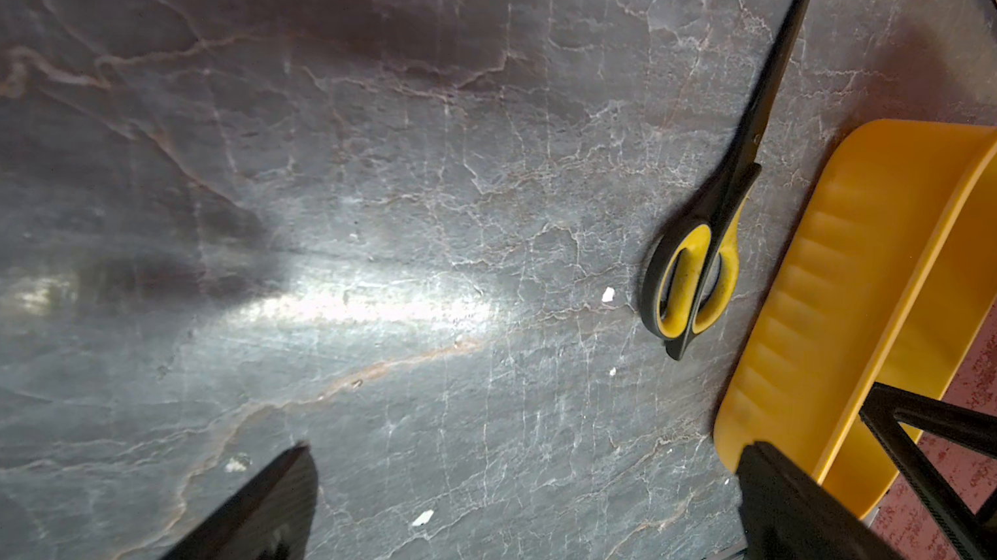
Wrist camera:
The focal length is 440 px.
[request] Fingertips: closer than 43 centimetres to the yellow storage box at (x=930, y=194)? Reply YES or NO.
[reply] YES
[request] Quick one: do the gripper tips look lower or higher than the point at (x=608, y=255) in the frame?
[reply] lower
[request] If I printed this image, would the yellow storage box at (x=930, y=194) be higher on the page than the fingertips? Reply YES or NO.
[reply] YES
